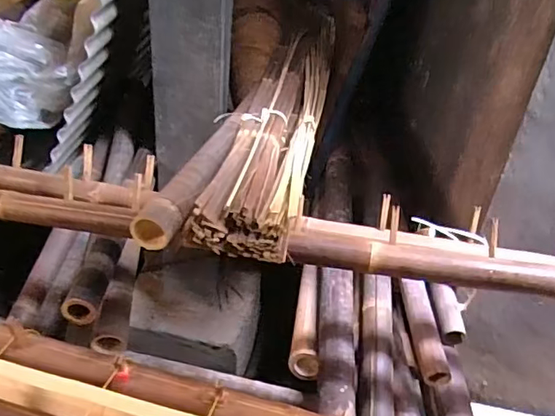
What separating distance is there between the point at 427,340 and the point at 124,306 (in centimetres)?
73.0

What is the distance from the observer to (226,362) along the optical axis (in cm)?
202.7

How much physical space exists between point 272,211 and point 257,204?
37mm

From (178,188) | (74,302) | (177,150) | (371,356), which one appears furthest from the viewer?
(177,150)

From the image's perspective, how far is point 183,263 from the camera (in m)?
1.96

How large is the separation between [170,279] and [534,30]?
4.603 ft

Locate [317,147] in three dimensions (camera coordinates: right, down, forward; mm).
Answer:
(152, -228, 1997)

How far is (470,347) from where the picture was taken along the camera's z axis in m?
1.51

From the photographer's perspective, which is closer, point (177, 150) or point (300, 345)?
point (300, 345)

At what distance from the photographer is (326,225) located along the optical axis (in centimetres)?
109.6

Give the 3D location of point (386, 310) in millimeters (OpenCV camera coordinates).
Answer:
(287, 269, 1400)

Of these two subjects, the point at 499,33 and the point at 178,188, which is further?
the point at 499,33

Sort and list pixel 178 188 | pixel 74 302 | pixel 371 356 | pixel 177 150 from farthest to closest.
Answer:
pixel 177 150
pixel 371 356
pixel 74 302
pixel 178 188

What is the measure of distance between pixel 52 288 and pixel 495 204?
117.9 cm

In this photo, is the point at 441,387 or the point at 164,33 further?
the point at 164,33

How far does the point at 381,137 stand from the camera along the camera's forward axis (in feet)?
6.03

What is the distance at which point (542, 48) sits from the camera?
1046mm

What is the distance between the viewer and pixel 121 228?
1.10 m

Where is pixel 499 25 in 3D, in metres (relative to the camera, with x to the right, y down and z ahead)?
(0.498, -0.412, 1.195)

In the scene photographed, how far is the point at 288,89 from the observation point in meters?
1.44

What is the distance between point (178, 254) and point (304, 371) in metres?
0.77

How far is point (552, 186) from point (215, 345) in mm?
1331

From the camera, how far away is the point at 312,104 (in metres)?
1.50
